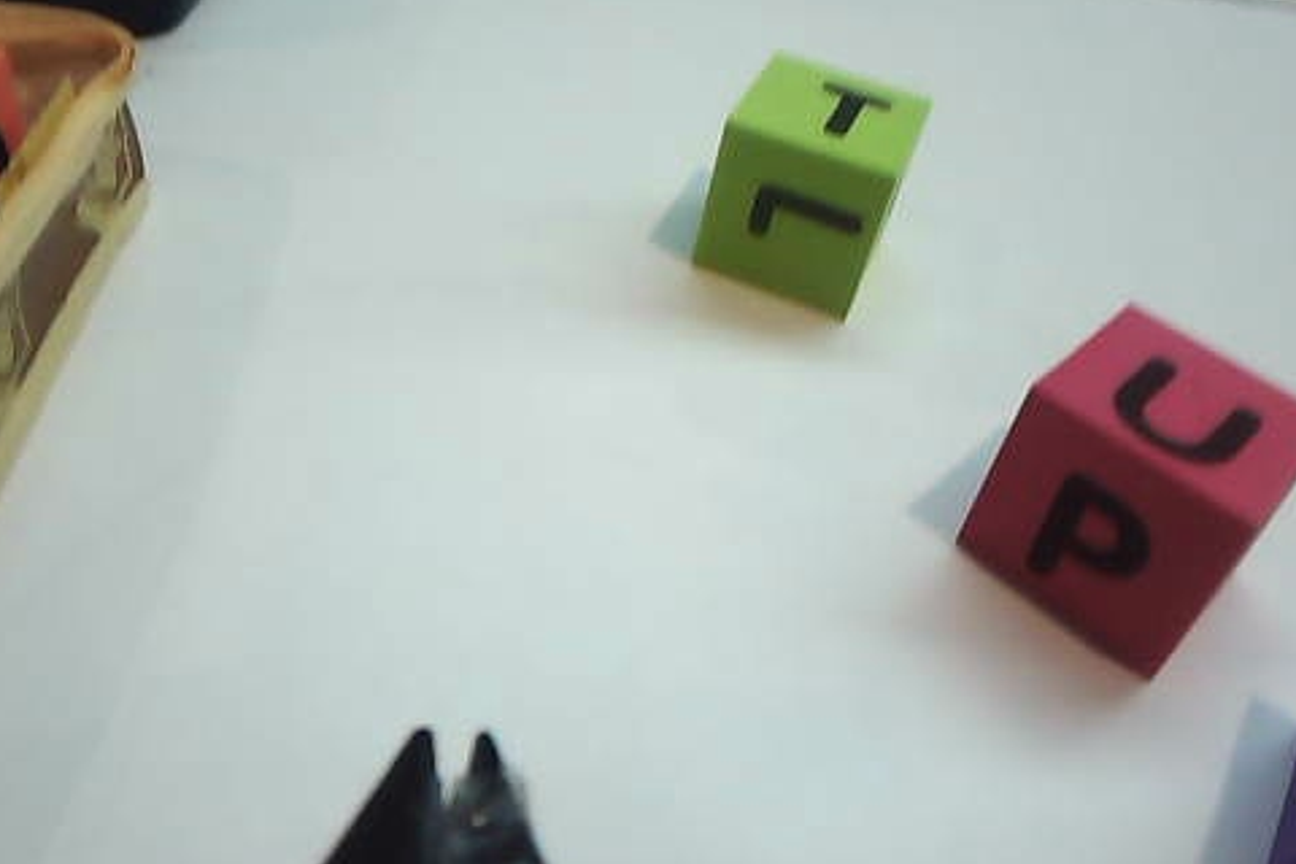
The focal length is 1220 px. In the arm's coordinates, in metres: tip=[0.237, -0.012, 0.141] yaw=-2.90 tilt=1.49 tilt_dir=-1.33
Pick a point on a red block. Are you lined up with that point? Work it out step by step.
Red block: at (1140, 490)
Spot straight below the gripper: below the picture
Gap right in the picture: about 0.135 m
Gap up in the picture: about 0.135 m
Picture right, in the arm's axes = (cos(yaw), sin(yaw)) = (cos(-2.90), sin(-2.90)) = (-0.971, -0.239)
Picture up, in the arm's axes = (-sin(yaw), cos(yaw)) = (0.239, -0.971)
Move = gap right * picture right + gap up * picture up = 0.135 * (-0.971, -0.239) + 0.135 * (0.239, -0.971) = (-0.099, -0.163) m
Goal = tip + move = (0.237, -0.012) + (-0.099, -0.163) = (0.138, -0.175) m
Length of the move = sqrt((-0.099)^2 + (-0.163)^2) = 0.191 m
Lined up (within 0.02 m)? 0.191 >= 0.02, so no
